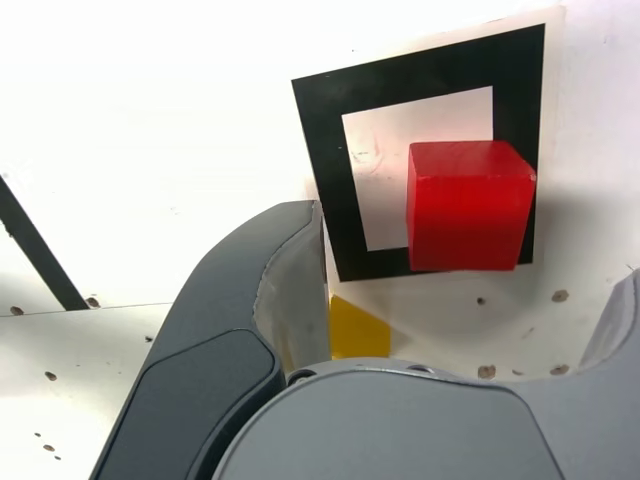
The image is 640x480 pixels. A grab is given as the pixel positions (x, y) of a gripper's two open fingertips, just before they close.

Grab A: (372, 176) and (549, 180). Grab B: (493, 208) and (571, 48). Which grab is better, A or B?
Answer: A

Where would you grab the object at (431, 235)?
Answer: [[373, 173], [543, 194]]

